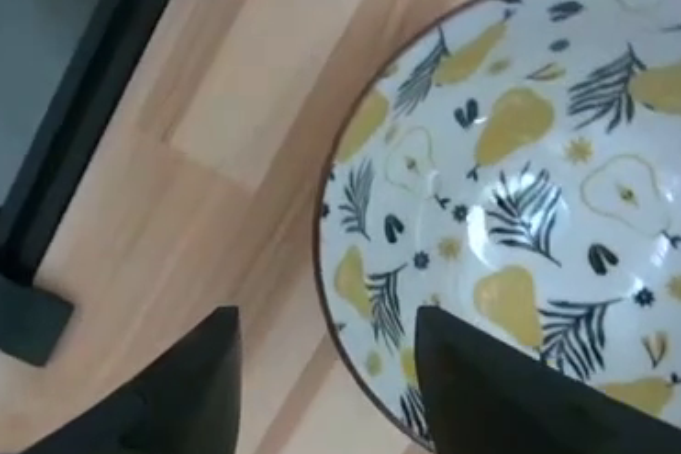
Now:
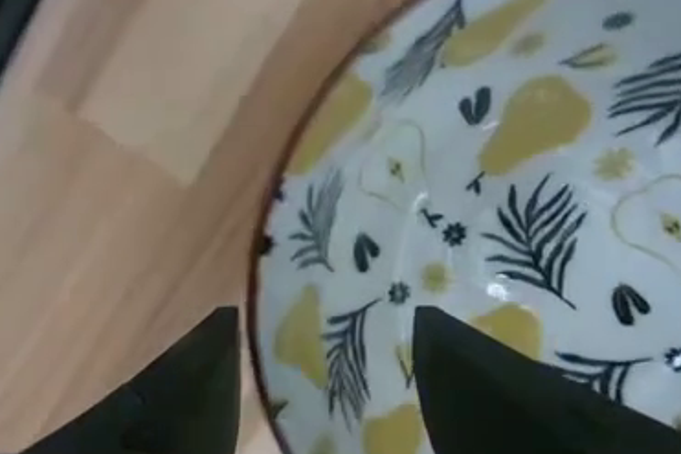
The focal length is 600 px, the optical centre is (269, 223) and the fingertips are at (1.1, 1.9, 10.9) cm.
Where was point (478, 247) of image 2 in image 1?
[480, 222]
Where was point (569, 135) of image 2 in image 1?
[541, 130]
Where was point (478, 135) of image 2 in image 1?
[471, 134]
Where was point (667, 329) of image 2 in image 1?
[632, 274]
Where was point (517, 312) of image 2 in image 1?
[516, 271]
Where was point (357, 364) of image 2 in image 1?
[392, 310]
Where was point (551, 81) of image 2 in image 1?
[522, 91]
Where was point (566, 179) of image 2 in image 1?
[542, 164]
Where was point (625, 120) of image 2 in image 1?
[580, 116]
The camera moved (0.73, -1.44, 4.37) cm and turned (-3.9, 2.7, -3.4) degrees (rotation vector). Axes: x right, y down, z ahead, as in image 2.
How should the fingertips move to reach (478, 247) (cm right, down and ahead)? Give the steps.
Same point in image 1: (480, 222)
Lens distortion: small
Without the rotation = (480, 222) rotated by (3.9, -2.7, 3.4) degrees = (450, 193)
Disparity in y = 193 − 247 = -54 px
Pixels from centre = 193 − 223 = -30 px
Depth = (focal length × move down − pixels from centre × move ahead) / disparity = (600 × (-1.44) − (-30) × 4.37) / (-54) = (-864 − (-131.1)) / (-54) = -732.9 / (-54) = 13.6 cm
Right of the camera = (x − centre x) × depth / focal length = (478 − 269) × 13.6 / 600 = 4.7 cm
Down from the camera = (y − centre y) × depth / focal length = (247 − 223) × 13.6 / 600 = 0.5 cm
From the fingertips = (right, down, depth) − fingertips = (4.7, 0.5, 13.6) − (1.1, 1.9, 10.9) = (3.6, -1.4, 2.7) cm
Would closing now pinch that exact spot? no
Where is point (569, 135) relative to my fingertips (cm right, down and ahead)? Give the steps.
Same point in image 1: (541, 130)
Lens distortion: small
Without the rotation = (541, 130) rotated by (3.9, -2.7, 3.4) degrees = (517, 105)
Disparity in x = 517 − 569 = -52 px
Pixels from centre = 517 − 269 = 248 px
Depth = (focal length × move right − pixels from centre × move ahead) / disparity = (600 × 0.73 − 248 × 4.37) / (-52) = (438 − 1083.76) / (-52) = -645.76 / (-52) = 12.4 cm
Right of the camera = (x − centre x) × depth / focal length = (569 − 269) × 12.4 / 600 = 6.2 cm
Down from the camera = (y − centre y) × depth / focal length = (135 − 223) × 12.4 / 600 = -1.8 cm
From the fingertips = (right, down, depth) − fingertips = (6.2, -1.8, 12.4) − (1.1, 1.9, 10.9) = (5.1, -3.7, 1.5) cm
Would closing now pinch that exact spot? no
